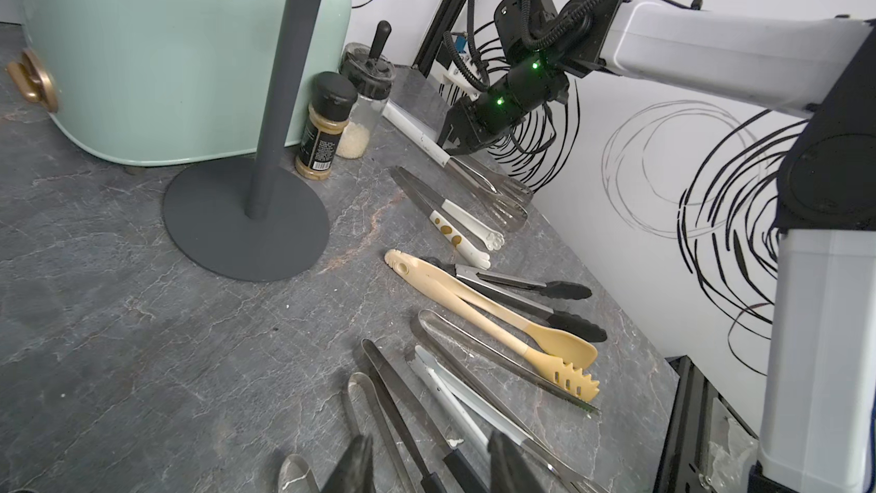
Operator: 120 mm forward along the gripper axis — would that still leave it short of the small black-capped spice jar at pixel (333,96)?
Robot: yes
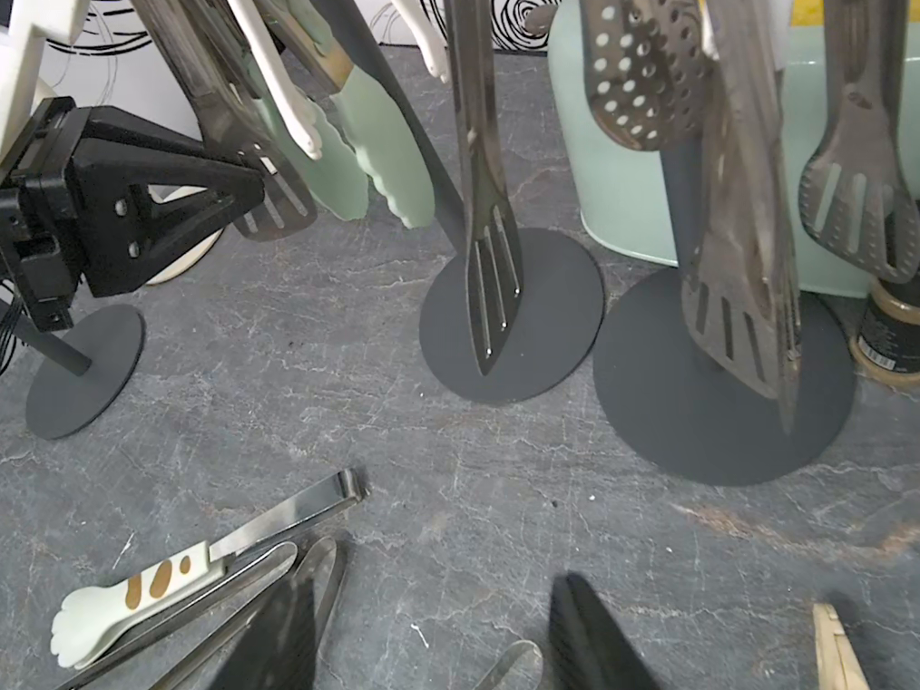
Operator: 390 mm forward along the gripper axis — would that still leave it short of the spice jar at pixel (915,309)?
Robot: no
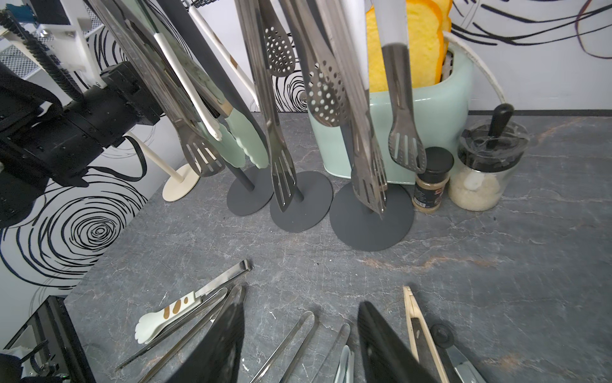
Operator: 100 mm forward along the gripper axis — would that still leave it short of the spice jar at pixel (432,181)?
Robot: yes
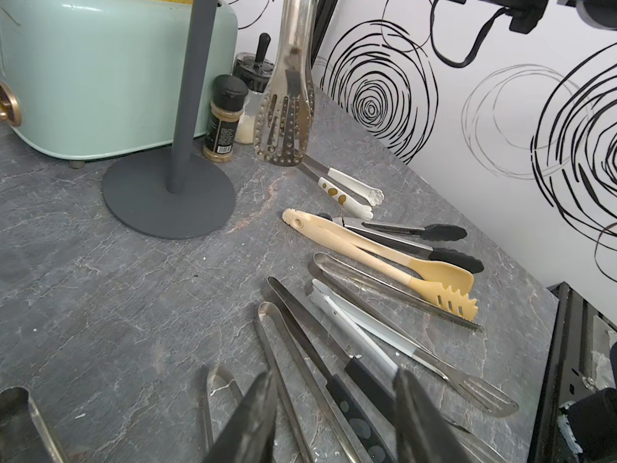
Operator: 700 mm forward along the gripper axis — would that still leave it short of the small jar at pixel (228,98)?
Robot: no
